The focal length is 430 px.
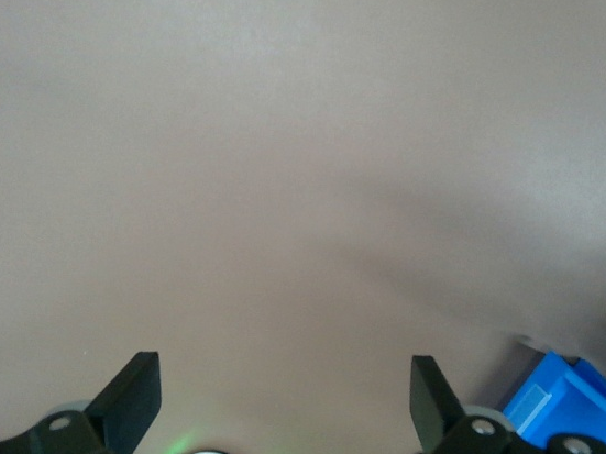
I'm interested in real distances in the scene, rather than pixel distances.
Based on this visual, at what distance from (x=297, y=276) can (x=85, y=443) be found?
1.688 ft

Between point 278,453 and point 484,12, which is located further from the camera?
point 278,453

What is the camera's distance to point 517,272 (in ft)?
1.890

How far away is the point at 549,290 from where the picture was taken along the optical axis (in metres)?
0.577

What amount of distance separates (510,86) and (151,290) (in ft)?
1.871

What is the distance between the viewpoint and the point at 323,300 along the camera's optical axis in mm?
617

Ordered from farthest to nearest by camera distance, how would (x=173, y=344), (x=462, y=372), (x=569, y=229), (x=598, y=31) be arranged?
(x=173, y=344) > (x=462, y=372) > (x=569, y=229) > (x=598, y=31)

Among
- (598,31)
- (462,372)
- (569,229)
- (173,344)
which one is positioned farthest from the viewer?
(173,344)

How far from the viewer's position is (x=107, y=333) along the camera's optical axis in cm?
67.1

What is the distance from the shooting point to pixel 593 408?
1.954ft

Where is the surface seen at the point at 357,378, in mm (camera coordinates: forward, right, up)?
(640, 83, -228)

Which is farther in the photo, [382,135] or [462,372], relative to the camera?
[462,372]

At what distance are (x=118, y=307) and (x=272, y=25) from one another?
0.465 meters

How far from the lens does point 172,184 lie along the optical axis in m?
0.599

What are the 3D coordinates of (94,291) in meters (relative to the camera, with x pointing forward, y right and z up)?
(0.655, -0.319, -0.099)

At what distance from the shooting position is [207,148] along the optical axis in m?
0.582

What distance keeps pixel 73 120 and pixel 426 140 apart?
482mm

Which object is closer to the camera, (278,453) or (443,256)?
(443,256)

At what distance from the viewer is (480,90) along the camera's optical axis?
0.525m

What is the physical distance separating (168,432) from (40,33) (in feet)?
2.049

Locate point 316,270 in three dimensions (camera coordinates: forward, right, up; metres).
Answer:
(0.607, 0.019, -0.062)

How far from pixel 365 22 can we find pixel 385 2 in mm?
32

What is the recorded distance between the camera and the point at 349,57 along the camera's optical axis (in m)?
0.532
